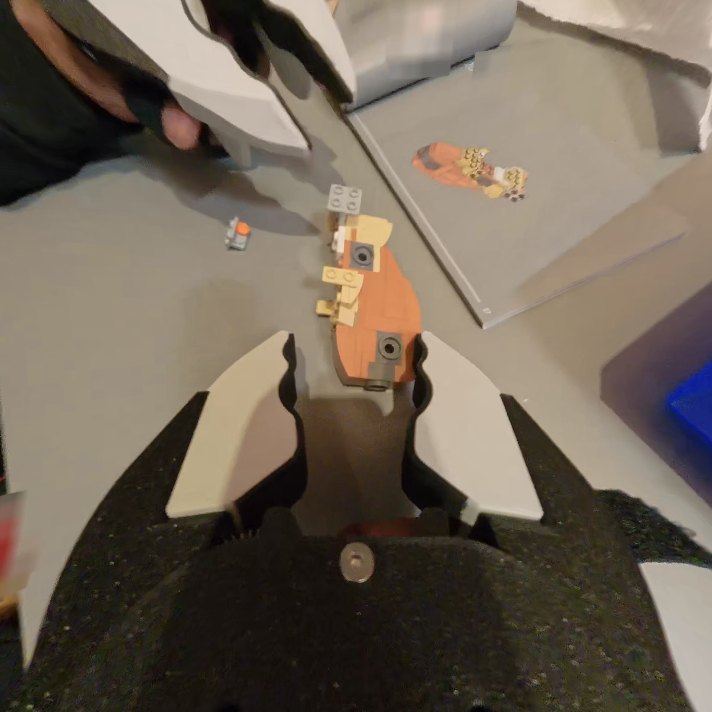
* **distance camera to the orange stud located at column 243, row 228:** 191 mm
* **the open instruction booklet located at column 501, row 239 depth (from camera):** 173 mm
* **the open instruction booklet located at column 501, row 239 distance from the grey desk located at column 115, row 327:** 239 mm
